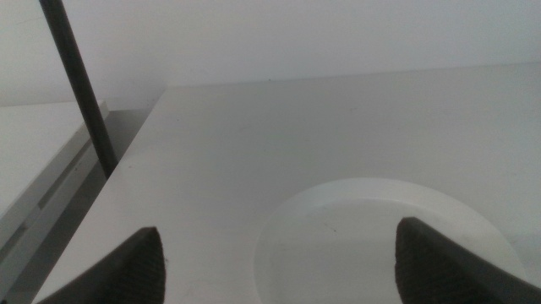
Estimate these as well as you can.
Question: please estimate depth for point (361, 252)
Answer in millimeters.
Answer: Measured from the camera, point (361, 252) is 299 mm away.

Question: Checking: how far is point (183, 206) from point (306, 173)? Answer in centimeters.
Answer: Between point (183, 206) and point (306, 173), the distance is 12.9 cm.

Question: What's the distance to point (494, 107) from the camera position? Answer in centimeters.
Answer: Seen from the camera, point (494, 107) lies at a depth of 48.7 cm.

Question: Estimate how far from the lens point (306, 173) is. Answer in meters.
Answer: The depth of point (306, 173) is 0.399 m.

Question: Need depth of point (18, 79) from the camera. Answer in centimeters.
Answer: The range from the camera to point (18, 79) is 63.4 cm.

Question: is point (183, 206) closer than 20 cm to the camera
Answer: No.

